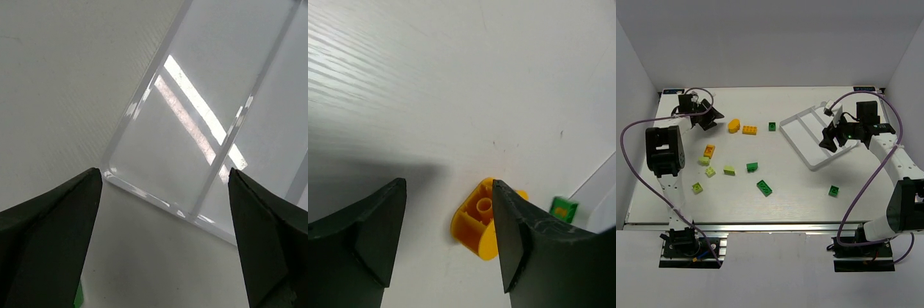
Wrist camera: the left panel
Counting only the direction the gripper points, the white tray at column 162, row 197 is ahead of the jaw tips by 6.3 centimetres.
